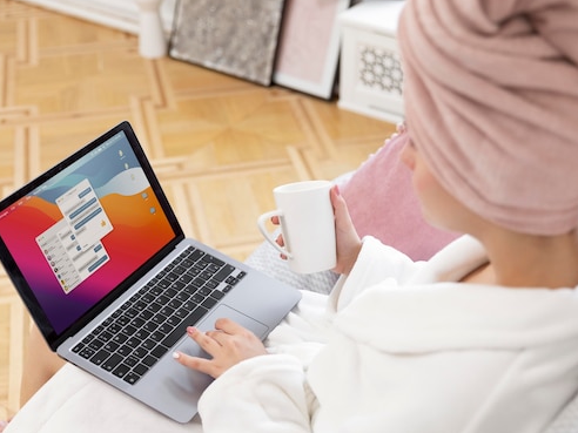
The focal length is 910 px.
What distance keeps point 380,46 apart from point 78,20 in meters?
1.52

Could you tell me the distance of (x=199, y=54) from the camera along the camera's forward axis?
3522 millimetres

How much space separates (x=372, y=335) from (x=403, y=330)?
0.17 ft

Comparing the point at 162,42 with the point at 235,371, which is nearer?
the point at 235,371

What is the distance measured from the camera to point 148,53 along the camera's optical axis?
3.62 m

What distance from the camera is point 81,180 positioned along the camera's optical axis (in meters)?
1.46

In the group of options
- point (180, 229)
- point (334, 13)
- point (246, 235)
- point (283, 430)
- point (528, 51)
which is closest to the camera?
point (528, 51)

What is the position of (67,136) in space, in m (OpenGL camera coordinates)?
(-0.76, 0.27, -3.13)

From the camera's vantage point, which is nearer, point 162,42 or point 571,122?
point 571,122

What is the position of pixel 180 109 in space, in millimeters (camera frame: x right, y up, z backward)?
(-389, 383, -3272)

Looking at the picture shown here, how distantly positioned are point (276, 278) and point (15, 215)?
1.73ft

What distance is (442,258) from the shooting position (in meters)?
1.19

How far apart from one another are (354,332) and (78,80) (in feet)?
8.48

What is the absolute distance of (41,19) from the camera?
3932 mm

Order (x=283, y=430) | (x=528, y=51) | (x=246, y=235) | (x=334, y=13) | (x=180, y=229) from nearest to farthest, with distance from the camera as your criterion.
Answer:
(x=528, y=51)
(x=283, y=430)
(x=180, y=229)
(x=246, y=235)
(x=334, y=13)

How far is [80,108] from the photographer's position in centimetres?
330

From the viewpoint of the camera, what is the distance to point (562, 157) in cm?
88

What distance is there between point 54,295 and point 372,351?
56 cm

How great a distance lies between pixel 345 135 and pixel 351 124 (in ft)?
0.25

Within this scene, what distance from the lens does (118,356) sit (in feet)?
4.63

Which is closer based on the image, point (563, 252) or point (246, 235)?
point (563, 252)

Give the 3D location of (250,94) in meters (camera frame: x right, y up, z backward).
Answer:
(-0.14, 0.45, -3.36)

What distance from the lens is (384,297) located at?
1.10 metres
